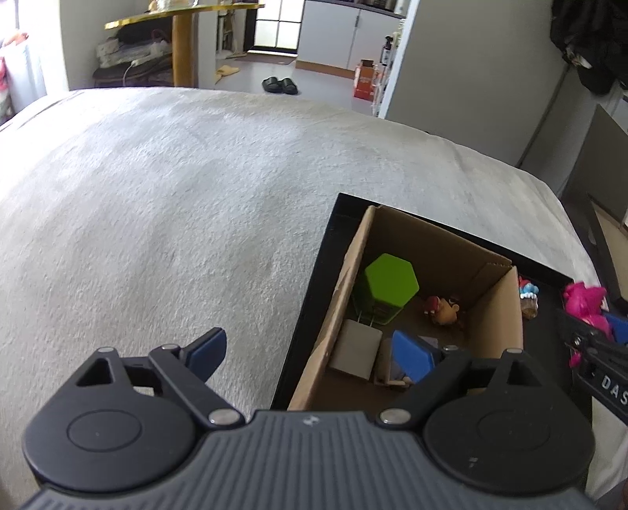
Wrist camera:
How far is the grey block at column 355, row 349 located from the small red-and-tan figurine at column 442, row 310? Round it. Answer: roughly 10cm
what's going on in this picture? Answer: a black gripper is held over a bed with an open cardboard box of small toys and blocks sitting on a dark tray.
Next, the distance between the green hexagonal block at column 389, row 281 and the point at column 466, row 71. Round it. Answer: roughly 152cm
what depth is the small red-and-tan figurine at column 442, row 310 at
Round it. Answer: roughly 26cm
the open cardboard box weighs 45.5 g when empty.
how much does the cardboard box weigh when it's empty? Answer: it weighs 45.5 g when empty.
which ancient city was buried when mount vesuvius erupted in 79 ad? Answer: pompeii
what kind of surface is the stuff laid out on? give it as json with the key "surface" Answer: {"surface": "a bed with a pale cover"}
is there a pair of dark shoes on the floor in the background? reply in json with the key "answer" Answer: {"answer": "yes"}
